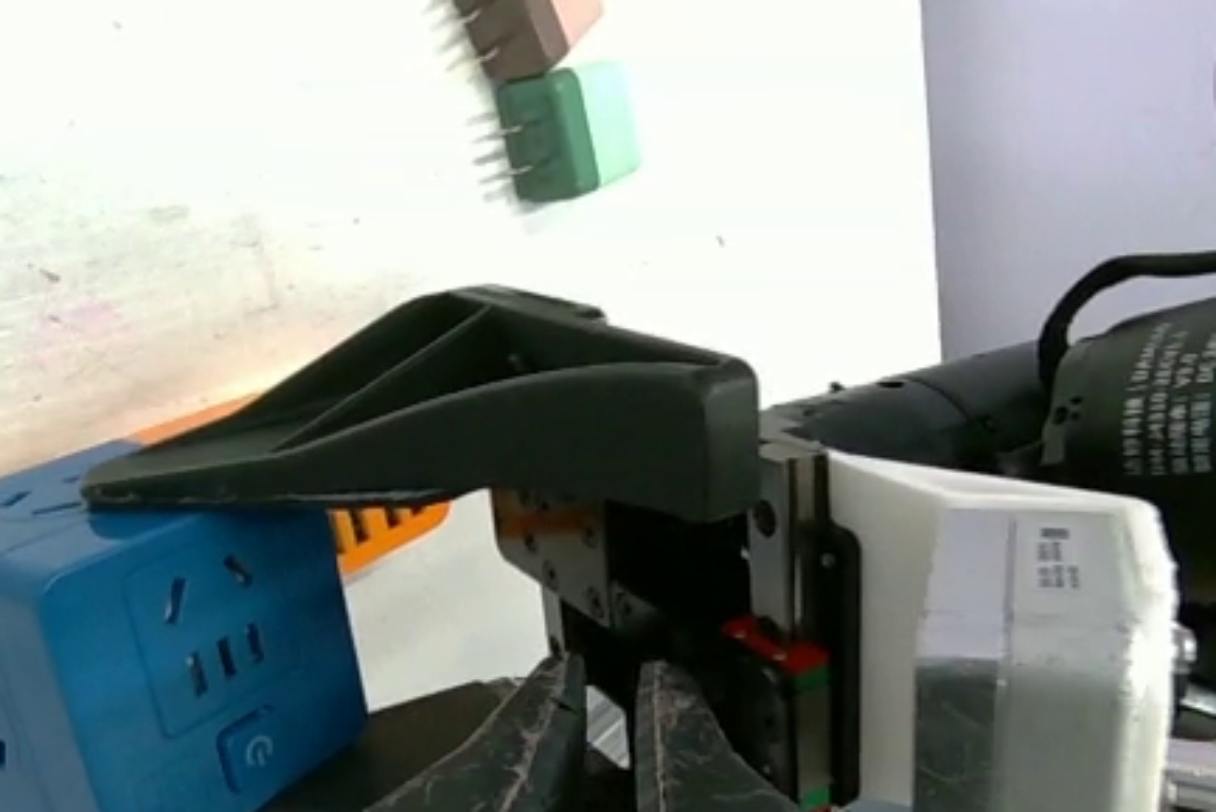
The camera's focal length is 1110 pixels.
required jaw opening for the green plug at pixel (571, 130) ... 4.5 cm
